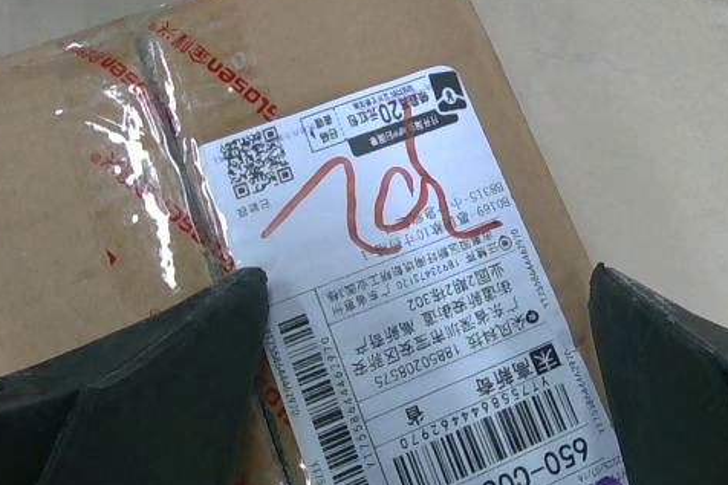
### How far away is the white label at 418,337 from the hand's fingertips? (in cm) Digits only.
1.9

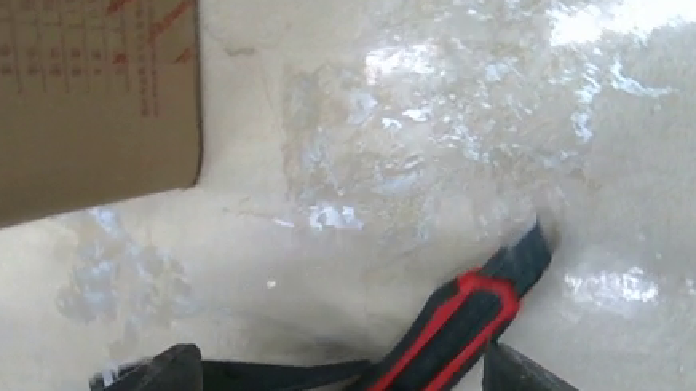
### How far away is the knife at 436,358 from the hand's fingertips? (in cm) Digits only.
12.7

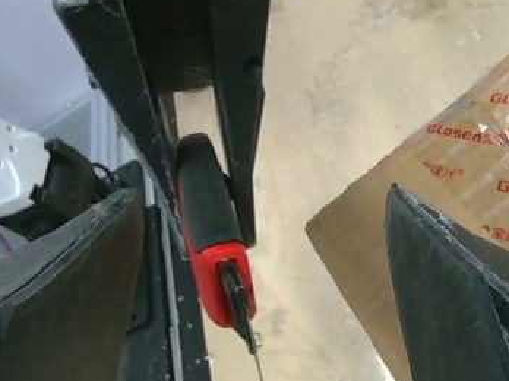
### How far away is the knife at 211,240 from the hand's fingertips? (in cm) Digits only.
2.4

